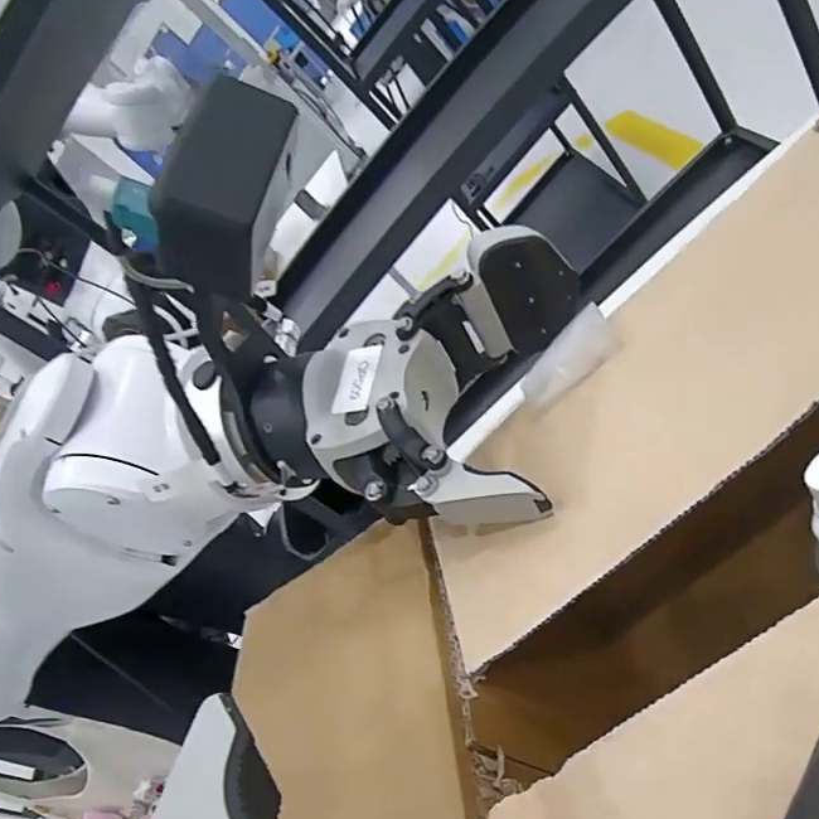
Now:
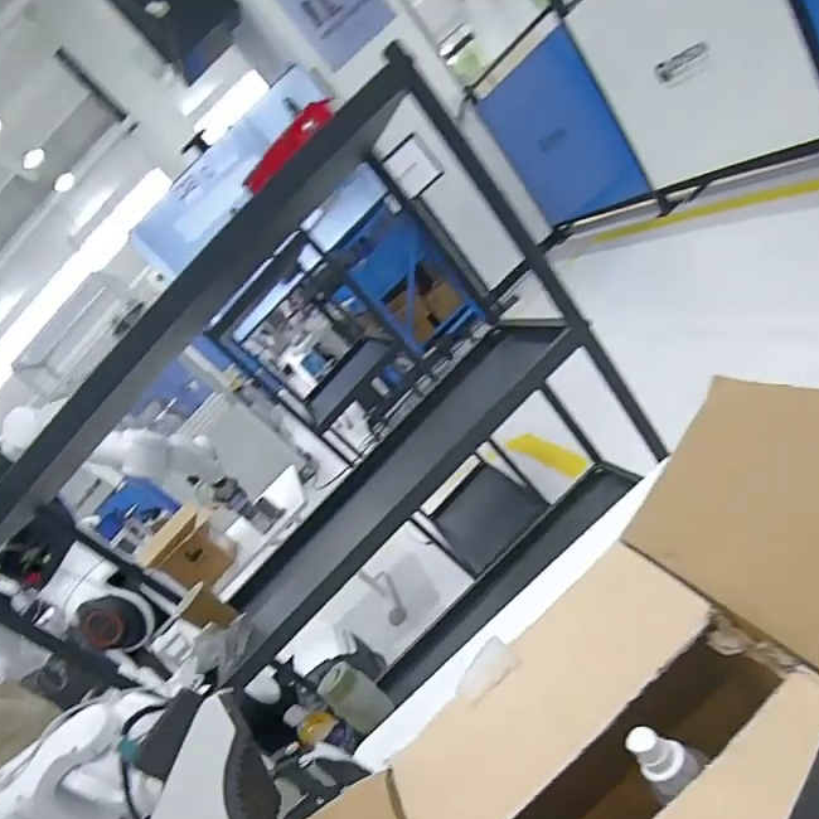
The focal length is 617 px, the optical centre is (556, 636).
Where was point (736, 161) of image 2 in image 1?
out of view
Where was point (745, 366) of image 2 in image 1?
out of view
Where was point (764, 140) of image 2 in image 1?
out of view
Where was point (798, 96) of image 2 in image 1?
out of view
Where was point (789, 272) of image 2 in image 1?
out of view
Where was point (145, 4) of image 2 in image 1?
out of view
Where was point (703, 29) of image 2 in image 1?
out of view
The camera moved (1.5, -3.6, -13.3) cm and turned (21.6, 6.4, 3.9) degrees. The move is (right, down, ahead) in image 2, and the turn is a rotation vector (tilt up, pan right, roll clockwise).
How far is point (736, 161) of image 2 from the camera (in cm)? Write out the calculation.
Match in image 1: out of view, so can't triangulate
Depth by eye ≈ 272.5 cm
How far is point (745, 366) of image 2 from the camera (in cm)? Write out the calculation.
Match in image 1: out of view, so can't triangulate
Depth by eye ≈ 197.2 cm
